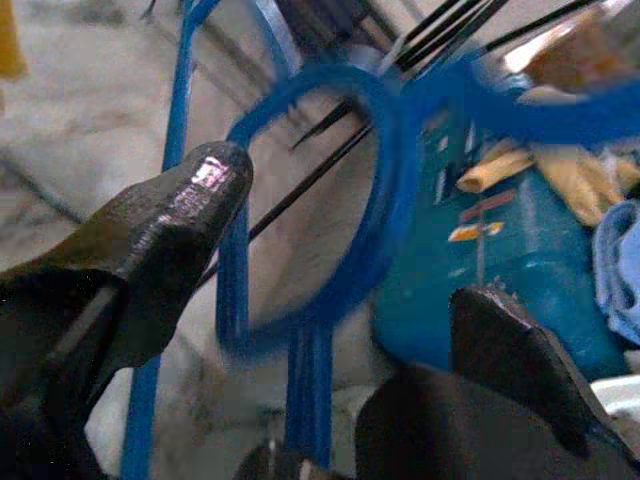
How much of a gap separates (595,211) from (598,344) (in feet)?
0.411

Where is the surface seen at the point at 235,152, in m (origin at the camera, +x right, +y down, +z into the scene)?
(-0.019, -0.019, 0.091)

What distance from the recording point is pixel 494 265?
0.437m

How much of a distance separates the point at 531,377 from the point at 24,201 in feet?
3.525

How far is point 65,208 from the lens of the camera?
893 mm

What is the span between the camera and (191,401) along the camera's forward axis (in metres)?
0.738

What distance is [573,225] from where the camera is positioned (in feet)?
1.350

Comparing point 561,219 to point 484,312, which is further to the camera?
point 561,219

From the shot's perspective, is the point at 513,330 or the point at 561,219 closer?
the point at 513,330

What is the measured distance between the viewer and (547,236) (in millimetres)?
410

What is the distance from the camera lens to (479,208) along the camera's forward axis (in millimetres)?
497

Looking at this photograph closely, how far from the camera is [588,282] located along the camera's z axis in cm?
37.3

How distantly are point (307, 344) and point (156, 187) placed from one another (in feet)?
0.172

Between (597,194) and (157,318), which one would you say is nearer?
(157,318)

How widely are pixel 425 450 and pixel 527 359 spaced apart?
0.150 ft

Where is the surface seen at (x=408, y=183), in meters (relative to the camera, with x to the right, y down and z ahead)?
(0.023, -0.014, 0.107)

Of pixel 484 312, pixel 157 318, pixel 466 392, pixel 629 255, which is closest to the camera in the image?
pixel 466 392

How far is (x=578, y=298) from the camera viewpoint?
37.2 centimetres

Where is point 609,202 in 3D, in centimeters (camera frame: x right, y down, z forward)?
(27.3, -3.0, 37.8)

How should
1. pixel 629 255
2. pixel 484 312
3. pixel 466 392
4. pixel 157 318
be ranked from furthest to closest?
1. pixel 629 255
2. pixel 484 312
3. pixel 157 318
4. pixel 466 392

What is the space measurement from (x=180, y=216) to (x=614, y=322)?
409 mm

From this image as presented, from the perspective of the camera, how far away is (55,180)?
37.10 inches

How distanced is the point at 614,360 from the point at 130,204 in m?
0.426
